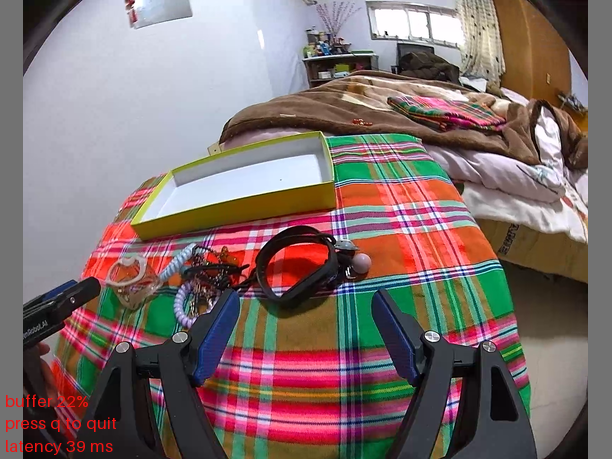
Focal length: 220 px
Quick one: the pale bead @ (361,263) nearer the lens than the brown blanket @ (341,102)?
Yes
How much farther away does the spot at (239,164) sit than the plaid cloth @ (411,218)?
It's 0.139 meters deeper.
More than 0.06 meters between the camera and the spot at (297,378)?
Yes
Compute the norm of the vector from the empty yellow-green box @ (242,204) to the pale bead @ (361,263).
roughly 0.132 meters
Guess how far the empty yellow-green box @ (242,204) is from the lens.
That's 0.215 meters.
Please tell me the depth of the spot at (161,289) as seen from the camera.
0.185 meters or so.
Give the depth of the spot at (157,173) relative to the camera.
It's roughly 0.858 meters from the lens.
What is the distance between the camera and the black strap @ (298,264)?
0.182 meters.
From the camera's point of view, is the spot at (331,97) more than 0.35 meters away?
Yes
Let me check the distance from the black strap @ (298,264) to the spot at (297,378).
About 0.093 meters, straight-line.
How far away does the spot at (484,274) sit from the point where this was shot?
It's roughly 0.134 meters from the lens.
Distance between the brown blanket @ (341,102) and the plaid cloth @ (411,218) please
Roughly 0.529 meters.
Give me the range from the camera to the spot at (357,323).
0.138 meters, roughly.
